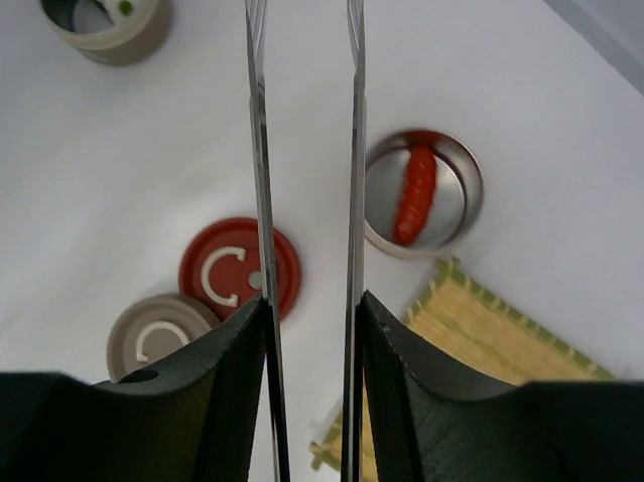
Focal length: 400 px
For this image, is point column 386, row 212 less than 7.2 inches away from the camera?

No.

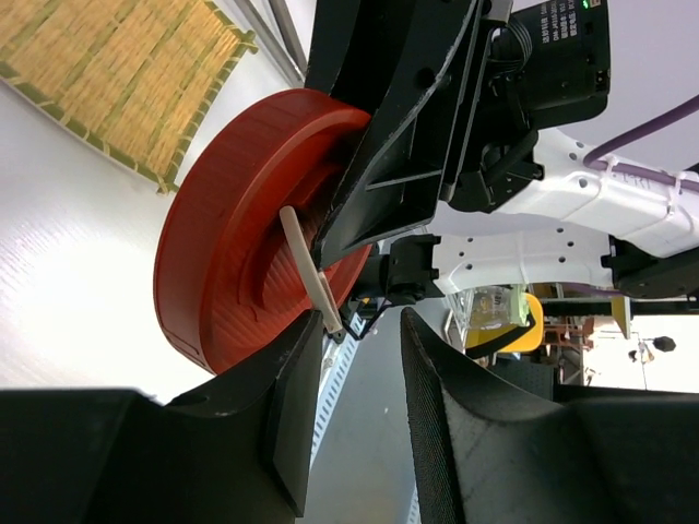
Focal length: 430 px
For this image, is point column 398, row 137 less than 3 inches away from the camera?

No.

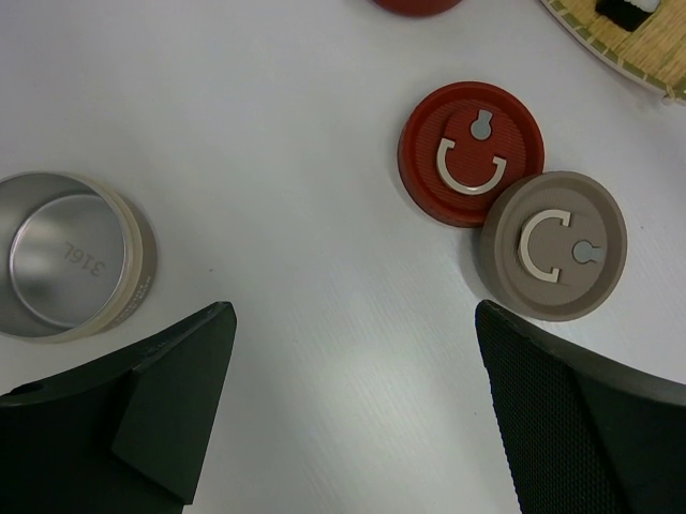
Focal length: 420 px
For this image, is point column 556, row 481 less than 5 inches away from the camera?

Yes.

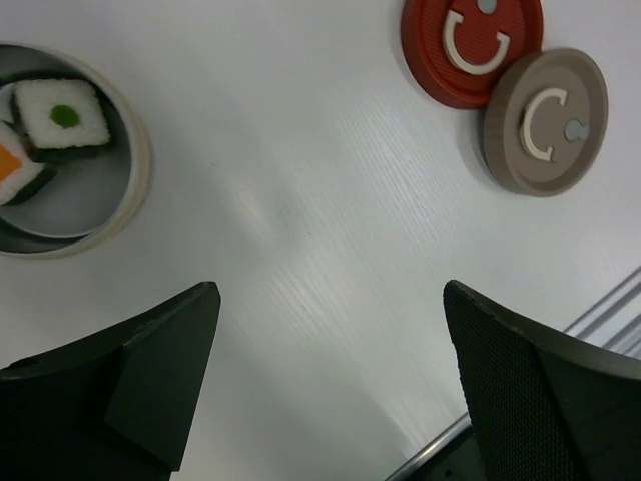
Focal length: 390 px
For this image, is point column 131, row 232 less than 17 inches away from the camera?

Yes.

